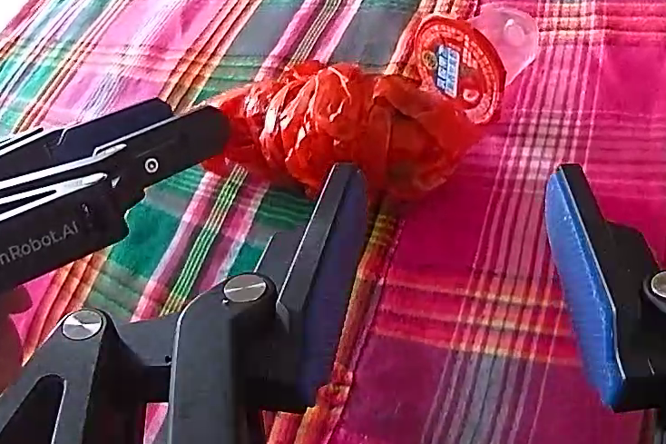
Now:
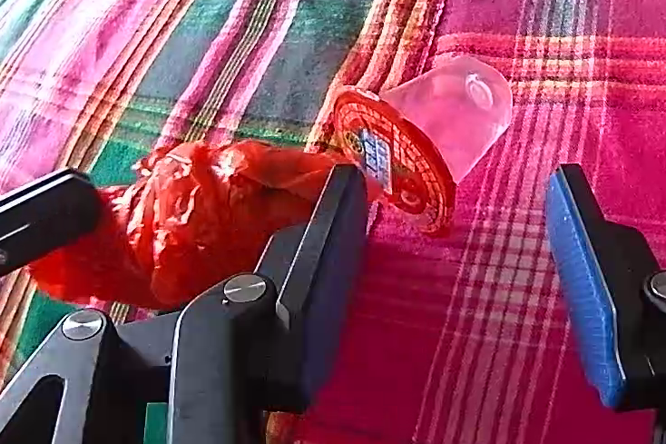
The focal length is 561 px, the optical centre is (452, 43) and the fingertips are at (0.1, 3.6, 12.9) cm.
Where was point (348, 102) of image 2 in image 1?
[416, 46]
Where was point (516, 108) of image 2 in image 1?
[540, 48]
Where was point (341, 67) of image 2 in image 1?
[407, 26]
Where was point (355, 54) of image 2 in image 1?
[417, 17]
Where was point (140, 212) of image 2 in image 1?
[267, 119]
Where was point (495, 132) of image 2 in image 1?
[526, 60]
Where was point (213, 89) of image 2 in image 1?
[299, 46]
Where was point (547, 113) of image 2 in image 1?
[562, 50]
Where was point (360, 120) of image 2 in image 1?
[428, 54]
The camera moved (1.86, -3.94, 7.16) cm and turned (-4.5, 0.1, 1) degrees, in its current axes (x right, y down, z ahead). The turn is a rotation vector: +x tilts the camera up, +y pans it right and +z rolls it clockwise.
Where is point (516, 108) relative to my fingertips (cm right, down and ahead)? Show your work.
Match in image 1: (540, 48)
Lens distortion: small
Corrected for the turn = (540, 48) rotated by (4.5, -0.1, -1) degrees = (539, 2)
Shift in y = 2 - 108 = -106 px
Pixels from centre = 2 - 43 = -41 px
Depth = (focal length × move down - pixels from centre × move ahead) / shift = (561 × (-3.94) - (-41) × 7.16) / (-106) = (-2210.34 - (-293.56)) / (-106) = -1916.78 / (-106) = 18.1 cm
Right of the camera = (x - centre x) × depth / focal length = (516 - 452) × 18.1 / 561 = 2.1 cm
Down from the camera = (y - centre y) × depth / focal length = (108 - 43) × 18.1 / 561 = 2.1 cm
Offset = (right, down, depth) - fingertips = (2.1, 2.1, 18.1) - (0.1, 3.6, 12.9) = (2.0, -1.5, 5.2) cm
Is that point where the fingertips would close? no
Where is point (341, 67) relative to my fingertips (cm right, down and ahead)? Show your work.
Match in image 1: (407, 26)
Lens distortion: small
Corrected for the turn = (407, 26) rotated by (4.5, -0.1, -1) degrees = (405, -17)
Shift in y = -17 - 67 = -84 px
Pixels from centre = -17 - 43 = -60 px
Depth = (focal length × move down - pixels from centre × move ahead) / shift = (561 × (-3.94) - (-60) × 7.16) / (-84) = (-2210.34 - (-429.6)) / (-84) = -1780.74 / (-84) = 21.2 cm
Right of the camera = (x - centre x) × depth / focal length = (341 - 452) × 21.2 / 561 = -4.2 cm
Down from the camera = (y - centre y) × depth / focal length = (67 - 43) × 21.2 / 561 = 0.9 cm
Offset = (right, down, depth) - fingertips = (-4.2, 0.9, 21.2) - (0.1, 3.6, 12.9) = (-4.3, -2.7, 8.3) cm
Is that point where the fingertips would close? no
